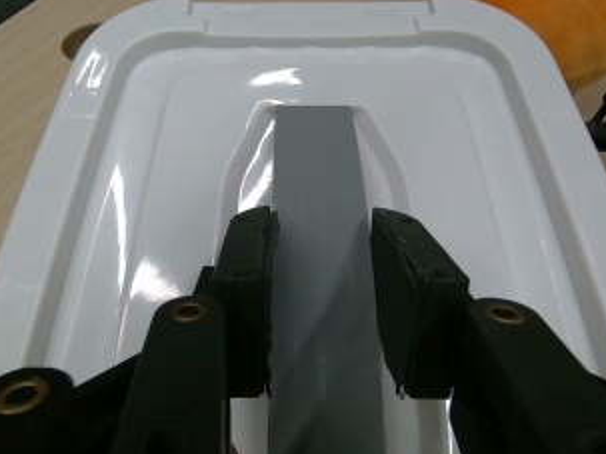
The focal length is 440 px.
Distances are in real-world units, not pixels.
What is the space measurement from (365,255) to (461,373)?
37 millimetres

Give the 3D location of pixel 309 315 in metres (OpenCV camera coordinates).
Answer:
(0.001, 0.019, 0.094)

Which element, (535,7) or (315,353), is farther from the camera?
(535,7)

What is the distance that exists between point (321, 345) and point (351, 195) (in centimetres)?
4.4

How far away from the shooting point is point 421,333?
0.077 m

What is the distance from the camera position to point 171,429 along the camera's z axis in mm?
49

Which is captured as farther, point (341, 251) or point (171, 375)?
point (341, 251)

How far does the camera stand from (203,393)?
0.179 ft

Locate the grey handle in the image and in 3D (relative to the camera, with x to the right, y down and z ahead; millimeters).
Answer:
[323, 185], at (5, -11, 119)

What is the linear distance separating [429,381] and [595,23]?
0.885 ft

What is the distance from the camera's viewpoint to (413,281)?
0.077 m

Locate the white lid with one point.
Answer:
(111,185)

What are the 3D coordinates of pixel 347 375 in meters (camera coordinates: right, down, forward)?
(0.009, 0.030, 0.090)

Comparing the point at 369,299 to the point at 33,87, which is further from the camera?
the point at 33,87

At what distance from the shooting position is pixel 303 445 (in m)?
0.082

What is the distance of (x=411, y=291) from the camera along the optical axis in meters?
0.078

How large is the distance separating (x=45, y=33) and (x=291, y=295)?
38.5cm

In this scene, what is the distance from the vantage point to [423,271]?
0.077m

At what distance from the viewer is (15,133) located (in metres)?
0.304
